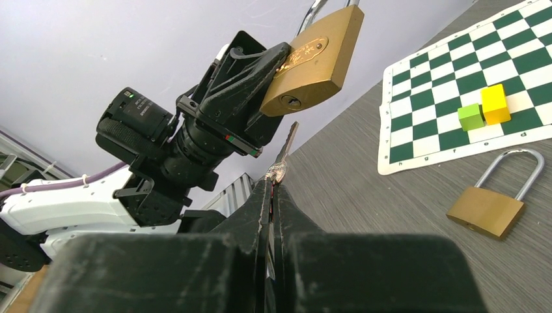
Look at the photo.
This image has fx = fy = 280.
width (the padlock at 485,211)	57 mm
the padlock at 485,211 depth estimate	294 mm
